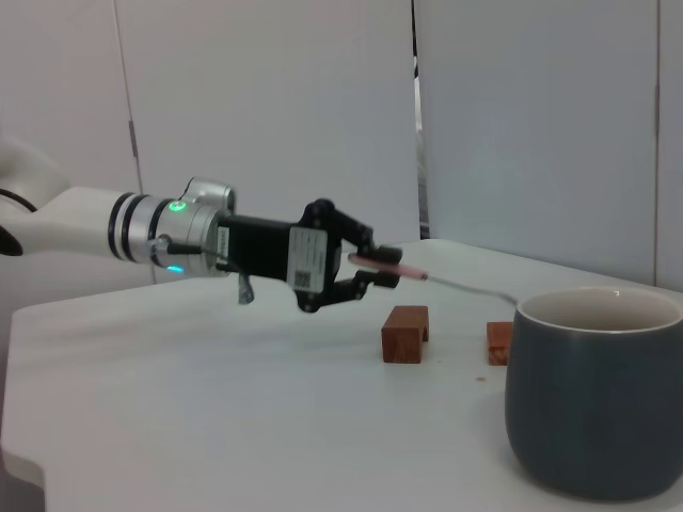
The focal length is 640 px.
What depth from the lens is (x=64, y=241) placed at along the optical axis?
1.753ft

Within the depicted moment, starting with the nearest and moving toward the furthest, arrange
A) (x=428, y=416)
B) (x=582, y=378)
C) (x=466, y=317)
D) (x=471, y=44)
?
(x=582, y=378), (x=428, y=416), (x=466, y=317), (x=471, y=44)

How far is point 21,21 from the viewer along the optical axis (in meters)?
0.75

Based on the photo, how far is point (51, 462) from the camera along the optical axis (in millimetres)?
393

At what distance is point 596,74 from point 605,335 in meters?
0.48

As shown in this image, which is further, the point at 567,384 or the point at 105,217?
the point at 105,217

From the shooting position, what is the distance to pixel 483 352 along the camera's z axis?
52.0 centimetres

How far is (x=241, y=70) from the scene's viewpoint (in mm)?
849

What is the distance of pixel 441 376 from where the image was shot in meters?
0.48

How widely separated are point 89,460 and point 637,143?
0.57 meters

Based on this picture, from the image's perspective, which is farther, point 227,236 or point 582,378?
point 227,236

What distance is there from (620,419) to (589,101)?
48.9cm

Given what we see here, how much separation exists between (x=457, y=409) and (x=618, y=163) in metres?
0.39

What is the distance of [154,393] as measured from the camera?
48.8 cm

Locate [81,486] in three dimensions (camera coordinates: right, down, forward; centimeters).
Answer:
(-14.9, 12.8, 36.4)

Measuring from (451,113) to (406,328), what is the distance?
49.2cm

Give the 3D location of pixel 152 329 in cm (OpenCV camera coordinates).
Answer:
(-19.6, 7.2, 64.8)

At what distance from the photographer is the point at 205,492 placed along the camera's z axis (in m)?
0.35

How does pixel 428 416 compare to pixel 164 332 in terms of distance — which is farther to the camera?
pixel 164 332

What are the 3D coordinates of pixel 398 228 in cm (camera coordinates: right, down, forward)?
(7.6, -4.4, 98.4)

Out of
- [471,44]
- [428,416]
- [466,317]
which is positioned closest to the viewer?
[428,416]

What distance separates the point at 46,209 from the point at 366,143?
50.2 centimetres

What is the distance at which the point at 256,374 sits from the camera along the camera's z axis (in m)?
0.51
